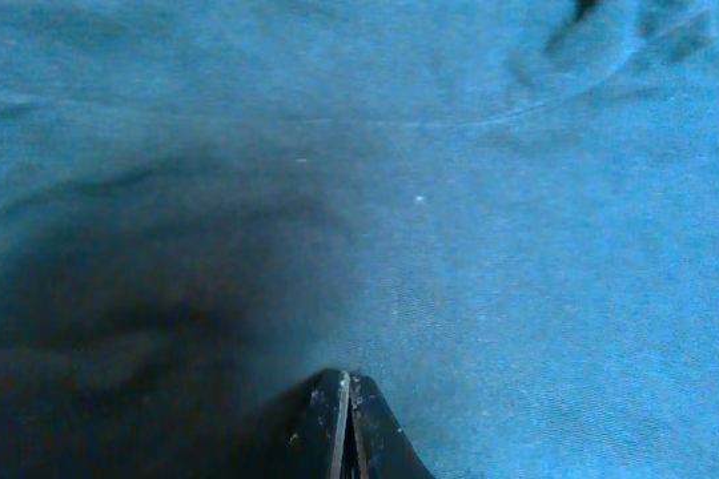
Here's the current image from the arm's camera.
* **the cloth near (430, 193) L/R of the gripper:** Right.
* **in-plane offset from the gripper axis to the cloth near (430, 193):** 2 cm right, 4 cm up.
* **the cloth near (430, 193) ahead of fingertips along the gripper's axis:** 3 cm.
